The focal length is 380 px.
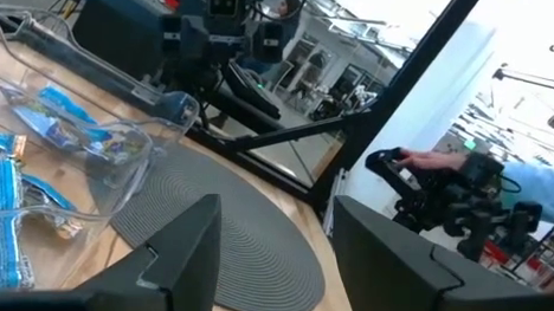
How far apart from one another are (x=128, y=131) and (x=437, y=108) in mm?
3378

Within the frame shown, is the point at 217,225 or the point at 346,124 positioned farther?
the point at 346,124

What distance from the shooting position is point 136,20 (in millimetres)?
818

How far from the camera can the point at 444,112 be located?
3.409 meters

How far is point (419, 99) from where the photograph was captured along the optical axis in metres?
3.472

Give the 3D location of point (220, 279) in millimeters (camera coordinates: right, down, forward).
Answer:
(-51, 112, 346)

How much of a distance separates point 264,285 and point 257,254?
0.136 ft

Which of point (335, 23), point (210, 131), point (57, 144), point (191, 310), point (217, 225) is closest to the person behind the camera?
point (191, 310)

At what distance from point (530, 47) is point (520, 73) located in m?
0.218

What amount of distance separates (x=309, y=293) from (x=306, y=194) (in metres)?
0.323

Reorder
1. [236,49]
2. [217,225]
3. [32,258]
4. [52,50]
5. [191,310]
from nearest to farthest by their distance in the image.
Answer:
[191,310] → [217,225] → [32,258] → [52,50] → [236,49]

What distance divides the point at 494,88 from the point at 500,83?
62 mm

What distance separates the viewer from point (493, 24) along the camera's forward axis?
3168mm

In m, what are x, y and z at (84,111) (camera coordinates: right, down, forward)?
(-0.222, -0.050, 0.422)

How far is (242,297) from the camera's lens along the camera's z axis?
344mm

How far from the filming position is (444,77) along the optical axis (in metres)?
3.382

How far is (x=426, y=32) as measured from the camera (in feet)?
2.250

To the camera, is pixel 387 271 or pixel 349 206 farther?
pixel 349 206

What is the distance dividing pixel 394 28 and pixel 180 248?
3.688 metres

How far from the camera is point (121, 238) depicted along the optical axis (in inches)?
12.08

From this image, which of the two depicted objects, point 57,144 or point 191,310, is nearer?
point 191,310

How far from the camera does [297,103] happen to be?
147.53 inches

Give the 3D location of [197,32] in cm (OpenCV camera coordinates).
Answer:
(-11.3, -17.3, 52.7)
